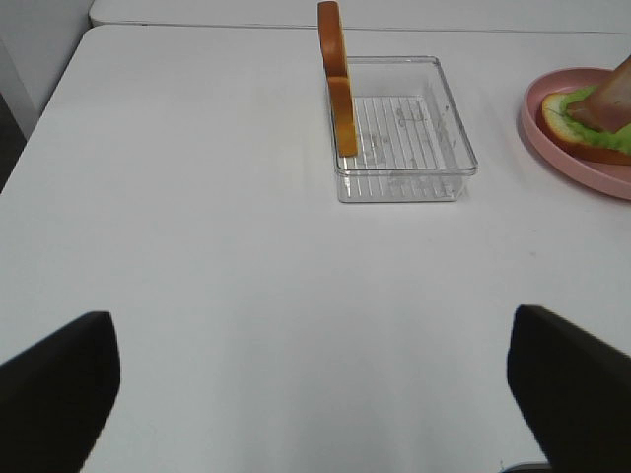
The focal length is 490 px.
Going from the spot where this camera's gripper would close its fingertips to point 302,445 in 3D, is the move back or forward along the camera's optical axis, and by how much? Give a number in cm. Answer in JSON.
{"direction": "forward", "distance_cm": 21.4}

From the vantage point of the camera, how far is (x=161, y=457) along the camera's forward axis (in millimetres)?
327

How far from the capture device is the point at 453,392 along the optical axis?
1.190 feet

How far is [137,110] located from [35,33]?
0.142 m

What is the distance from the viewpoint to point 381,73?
0.576m

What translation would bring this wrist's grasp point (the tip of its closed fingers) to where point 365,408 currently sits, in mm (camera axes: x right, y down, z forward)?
(37, 108, 232)

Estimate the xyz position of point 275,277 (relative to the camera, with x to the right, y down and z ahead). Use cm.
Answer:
(-3.3, 5.4, 42.3)

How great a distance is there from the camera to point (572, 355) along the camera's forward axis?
0.315 feet

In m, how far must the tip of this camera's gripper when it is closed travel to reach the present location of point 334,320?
0.283

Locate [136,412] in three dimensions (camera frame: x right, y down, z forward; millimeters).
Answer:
(-125, 139, 346)

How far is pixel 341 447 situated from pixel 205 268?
0.184 metres

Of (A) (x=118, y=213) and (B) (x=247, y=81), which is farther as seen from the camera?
(B) (x=247, y=81)

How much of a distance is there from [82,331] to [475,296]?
36.9 cm

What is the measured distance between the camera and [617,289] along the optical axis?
42.8cm

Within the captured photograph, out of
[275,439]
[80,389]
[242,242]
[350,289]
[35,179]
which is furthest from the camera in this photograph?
[35,179]

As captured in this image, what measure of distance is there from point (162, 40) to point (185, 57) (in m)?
0.054

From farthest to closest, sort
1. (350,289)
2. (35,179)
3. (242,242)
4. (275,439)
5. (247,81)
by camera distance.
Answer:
(247,81)
(35,179)
(242,242)
(350,289)
(275,439)

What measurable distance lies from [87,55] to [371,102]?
370 millimetres

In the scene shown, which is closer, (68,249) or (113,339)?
(113,339)

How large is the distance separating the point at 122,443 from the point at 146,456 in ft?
0.063

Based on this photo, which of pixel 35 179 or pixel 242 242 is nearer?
pixel 242 242

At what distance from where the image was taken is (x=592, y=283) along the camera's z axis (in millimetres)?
431

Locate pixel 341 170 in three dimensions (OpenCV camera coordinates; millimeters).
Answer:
(26, -41, 452)

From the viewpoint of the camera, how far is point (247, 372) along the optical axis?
0.367 meters

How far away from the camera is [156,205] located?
1.547 feet

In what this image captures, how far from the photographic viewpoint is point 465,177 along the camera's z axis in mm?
461

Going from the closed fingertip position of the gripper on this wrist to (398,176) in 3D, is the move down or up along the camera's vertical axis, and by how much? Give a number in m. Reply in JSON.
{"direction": "up", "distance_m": 0.068}
